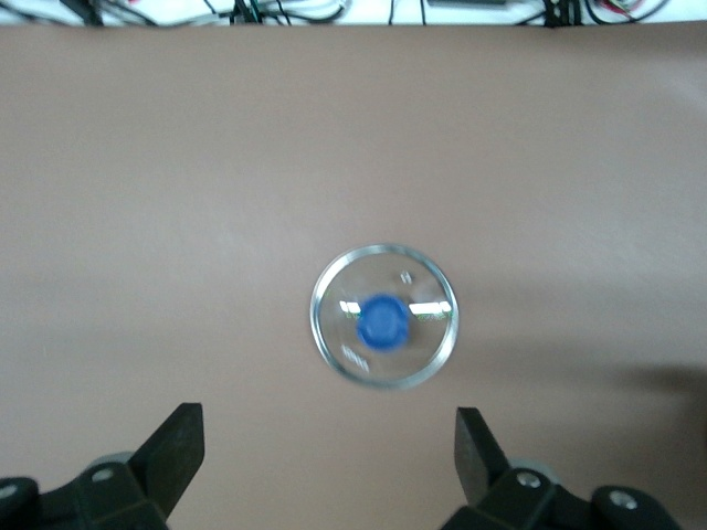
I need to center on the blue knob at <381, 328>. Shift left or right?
Right.
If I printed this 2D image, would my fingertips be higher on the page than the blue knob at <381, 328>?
No.
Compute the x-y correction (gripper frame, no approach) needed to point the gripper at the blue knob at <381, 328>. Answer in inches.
Right: 1.4 in, down: 1.0 in.
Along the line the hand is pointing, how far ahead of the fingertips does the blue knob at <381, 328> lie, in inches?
11.4 in.
